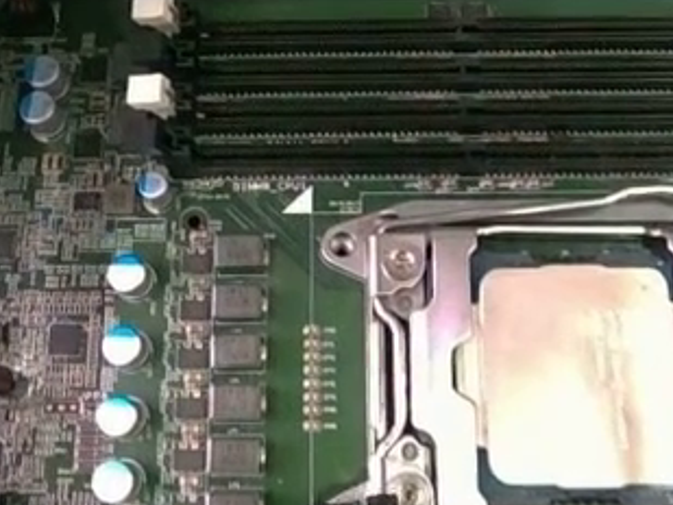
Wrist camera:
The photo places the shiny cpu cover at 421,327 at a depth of 18 cm.
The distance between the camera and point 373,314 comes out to 18 cm.
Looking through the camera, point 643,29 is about 20 cm away.
